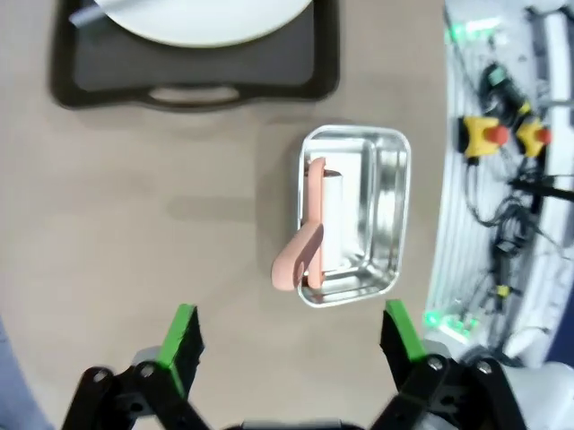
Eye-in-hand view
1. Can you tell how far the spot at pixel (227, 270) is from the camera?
Its depth is about 35.0 centimetres.
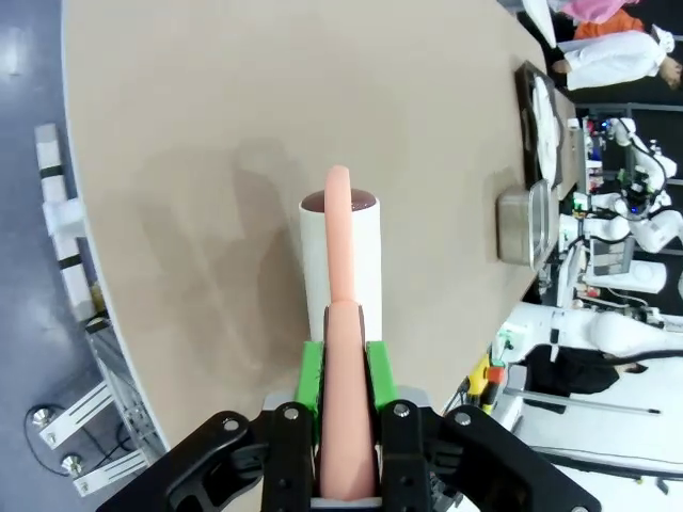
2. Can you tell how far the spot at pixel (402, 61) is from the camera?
Its depth is about 32.8 centimetres.
